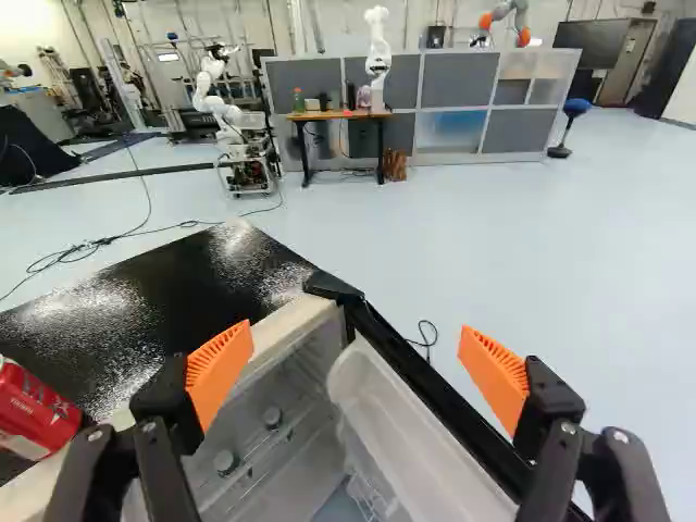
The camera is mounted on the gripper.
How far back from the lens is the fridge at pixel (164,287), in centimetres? about 44 centimeters
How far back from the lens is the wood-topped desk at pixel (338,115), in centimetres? about 262 centimeters
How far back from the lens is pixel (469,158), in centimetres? about 346 centimeters
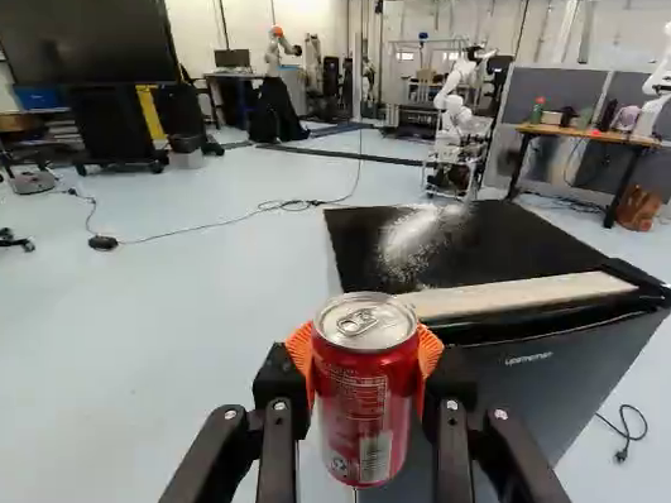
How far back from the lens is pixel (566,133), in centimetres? about 245 centimeters
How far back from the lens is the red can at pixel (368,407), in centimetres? about 14 centimeters
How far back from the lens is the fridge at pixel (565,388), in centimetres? about 42 centimeters
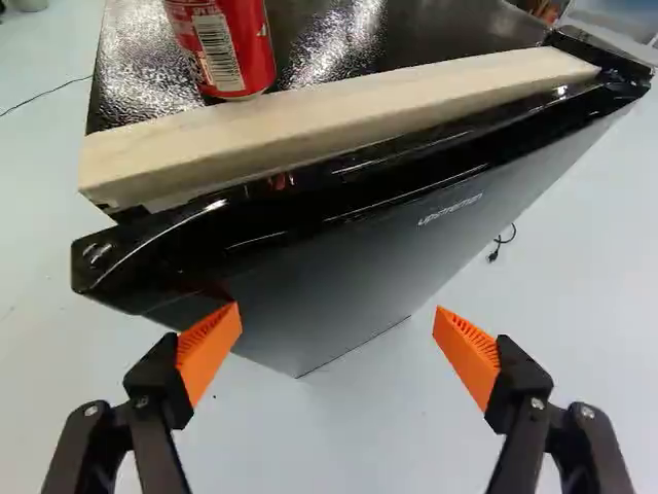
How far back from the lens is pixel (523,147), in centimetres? about 20 centimeters
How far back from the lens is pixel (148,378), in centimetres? about 11 centimeters
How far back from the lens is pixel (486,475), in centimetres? about 69 centimeters
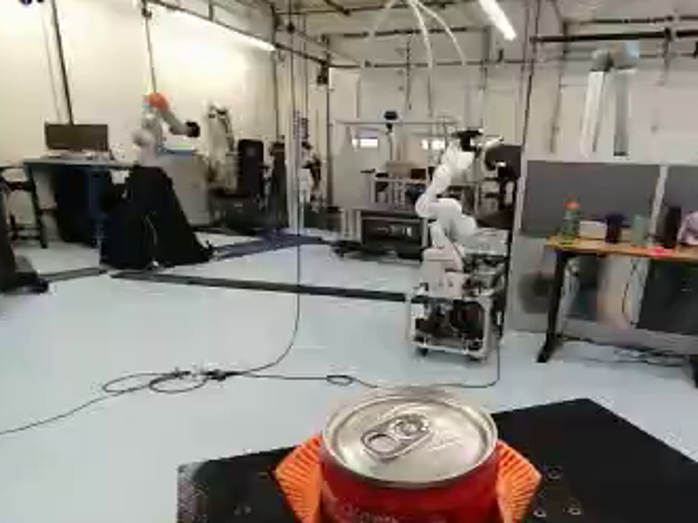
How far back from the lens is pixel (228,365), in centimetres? about 278 centimeters
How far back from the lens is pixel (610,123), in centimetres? about 379 centimeters
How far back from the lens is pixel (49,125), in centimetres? about 641 centimeters
